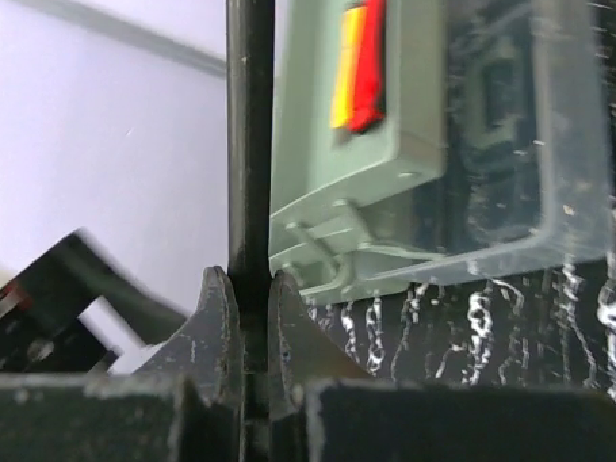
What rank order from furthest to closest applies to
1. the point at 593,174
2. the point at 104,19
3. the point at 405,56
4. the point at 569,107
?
the point at 104,19, the point at 593,174, the point at 569,107, the point at 405,56

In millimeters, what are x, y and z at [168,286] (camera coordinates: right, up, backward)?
(-257, -102, -965)

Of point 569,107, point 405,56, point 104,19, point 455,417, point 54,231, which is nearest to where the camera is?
point 455,417

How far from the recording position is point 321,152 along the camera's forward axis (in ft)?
1.590

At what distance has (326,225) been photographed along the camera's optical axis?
1.505ft

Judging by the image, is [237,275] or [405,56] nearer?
[237,275]

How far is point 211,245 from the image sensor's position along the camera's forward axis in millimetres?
1021

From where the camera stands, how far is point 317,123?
1.653 feet

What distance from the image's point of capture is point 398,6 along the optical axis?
366 mm

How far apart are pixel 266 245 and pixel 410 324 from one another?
509 mm

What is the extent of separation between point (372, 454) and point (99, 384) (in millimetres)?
19

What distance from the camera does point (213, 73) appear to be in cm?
107.3

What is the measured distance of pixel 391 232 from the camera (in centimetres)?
48.0

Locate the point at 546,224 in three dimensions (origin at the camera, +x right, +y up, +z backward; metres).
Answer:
(0.163, 0.005, -0.377)

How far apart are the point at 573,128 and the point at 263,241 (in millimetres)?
388

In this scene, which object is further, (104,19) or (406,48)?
(104,19)

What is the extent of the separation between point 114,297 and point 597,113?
43.1 cm

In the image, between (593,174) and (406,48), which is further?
(593,174)

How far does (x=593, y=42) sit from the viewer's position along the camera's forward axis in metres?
0.495

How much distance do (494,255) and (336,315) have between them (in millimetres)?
365

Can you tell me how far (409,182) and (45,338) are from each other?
27.2 cm

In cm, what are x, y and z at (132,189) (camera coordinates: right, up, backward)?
(-32.4, 7.7, -95.3)

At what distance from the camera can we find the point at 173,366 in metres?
0.081
